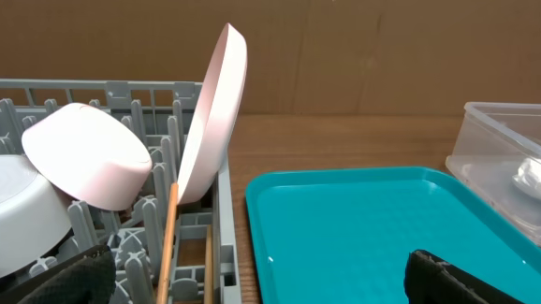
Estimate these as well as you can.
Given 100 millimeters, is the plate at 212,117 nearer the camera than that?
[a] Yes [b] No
b
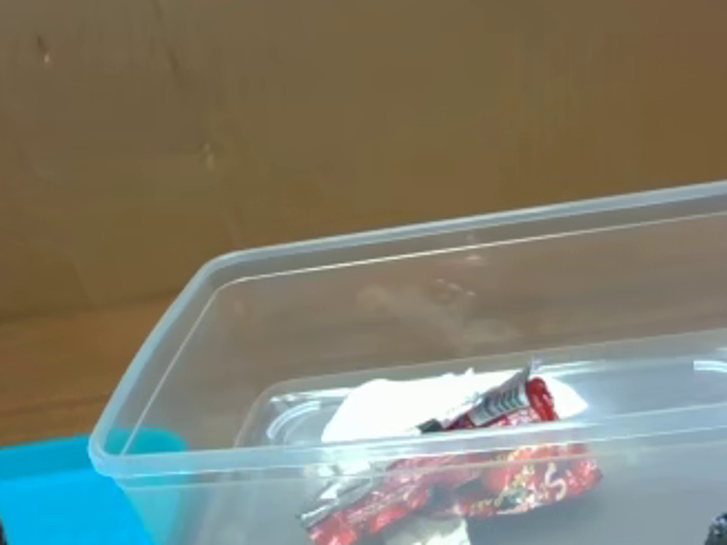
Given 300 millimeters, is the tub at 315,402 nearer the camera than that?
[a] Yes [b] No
b
